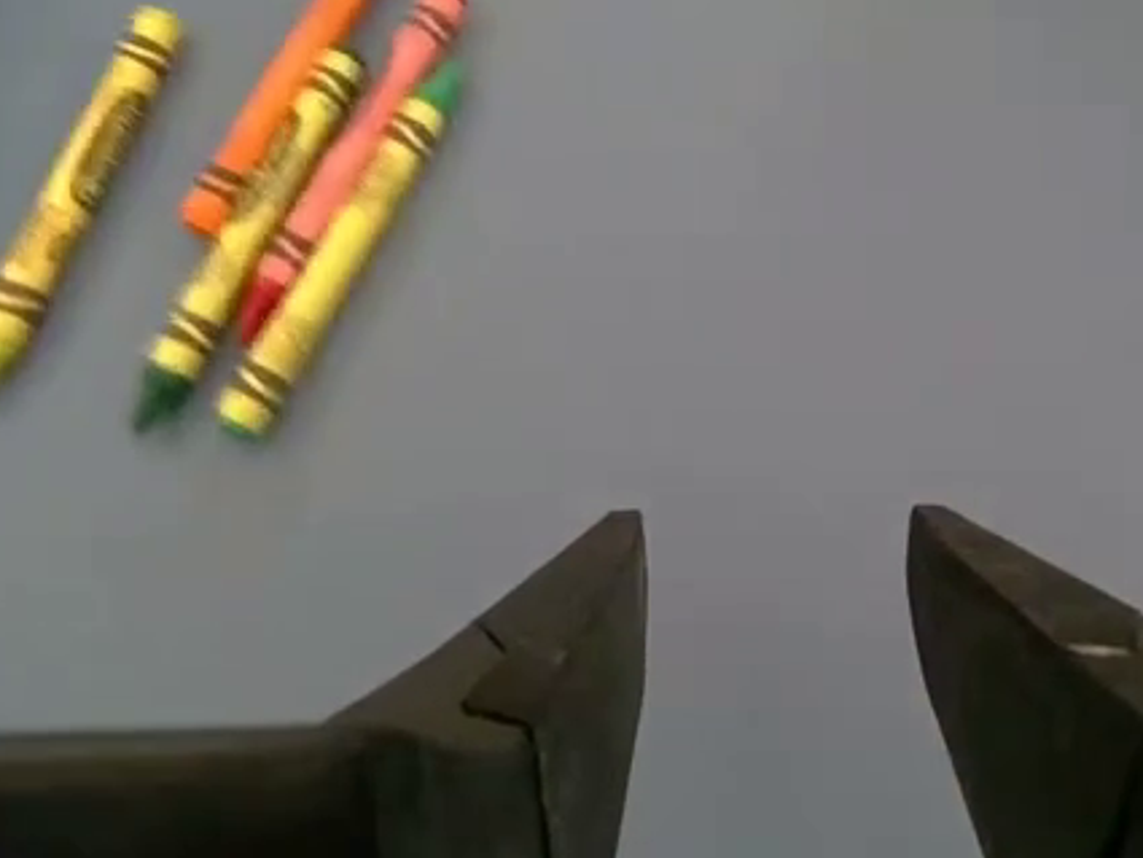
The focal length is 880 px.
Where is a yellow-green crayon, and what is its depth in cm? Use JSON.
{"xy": [283, 348], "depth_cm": 17.1}
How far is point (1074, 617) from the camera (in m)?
0.075
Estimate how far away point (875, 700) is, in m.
0.161
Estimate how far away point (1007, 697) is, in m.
0.079
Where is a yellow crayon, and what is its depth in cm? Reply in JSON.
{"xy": [22, 286], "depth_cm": 17.2}
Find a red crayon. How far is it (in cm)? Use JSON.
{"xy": [428, 30], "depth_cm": 19.8}
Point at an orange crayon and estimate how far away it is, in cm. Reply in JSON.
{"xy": [213, 192], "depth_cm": 17.9}
